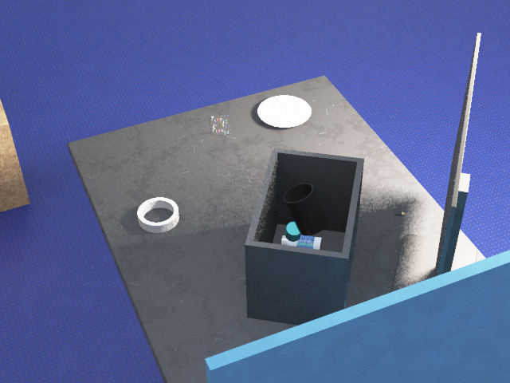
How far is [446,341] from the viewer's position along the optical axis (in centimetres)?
125.3

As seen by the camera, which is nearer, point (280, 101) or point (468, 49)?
point (280, 101)

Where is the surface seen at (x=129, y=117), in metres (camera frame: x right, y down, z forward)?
(-0.529, -0.311, 3.433)

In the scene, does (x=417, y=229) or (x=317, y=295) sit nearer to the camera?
(x=317, y=295)

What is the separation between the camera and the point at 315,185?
71.45 inches

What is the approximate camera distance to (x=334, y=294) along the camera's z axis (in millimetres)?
1610

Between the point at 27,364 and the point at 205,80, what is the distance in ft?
5.241

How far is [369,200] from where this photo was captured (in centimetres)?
197.8

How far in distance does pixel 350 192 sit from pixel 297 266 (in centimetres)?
30.0

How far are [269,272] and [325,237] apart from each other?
313 mm

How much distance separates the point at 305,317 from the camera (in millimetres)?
1677

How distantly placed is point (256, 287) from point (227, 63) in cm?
222.8

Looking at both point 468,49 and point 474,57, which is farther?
point 468,49

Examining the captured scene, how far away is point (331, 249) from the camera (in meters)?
1.855

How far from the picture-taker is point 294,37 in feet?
12.757

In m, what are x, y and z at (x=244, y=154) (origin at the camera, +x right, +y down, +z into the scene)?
(-0.028, -0.096, 2.115)

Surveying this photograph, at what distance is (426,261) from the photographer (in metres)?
1.814

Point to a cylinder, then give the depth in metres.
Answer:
[292,232], 1.792 metres
